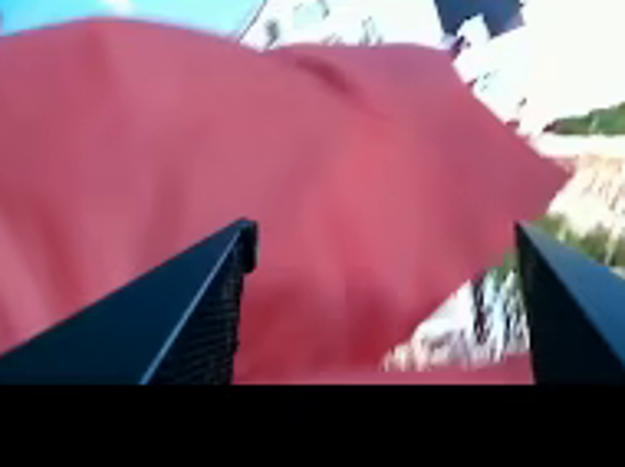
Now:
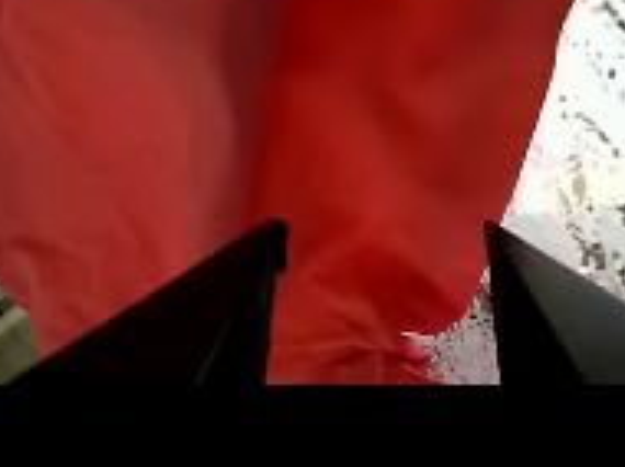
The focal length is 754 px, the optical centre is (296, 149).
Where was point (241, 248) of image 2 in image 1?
on the gripper
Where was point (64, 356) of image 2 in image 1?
on the gripper
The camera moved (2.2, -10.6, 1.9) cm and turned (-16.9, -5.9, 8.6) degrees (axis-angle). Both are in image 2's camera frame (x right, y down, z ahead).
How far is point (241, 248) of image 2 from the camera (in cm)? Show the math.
In image 1: it moves with the camera, so can't triangulate
Depth by eye ≈ 14.8 cm
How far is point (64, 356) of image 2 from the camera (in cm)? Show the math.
In image 1: it moves with the camera, so can't triangulate
Depth by eye ≈ 10.5 cm
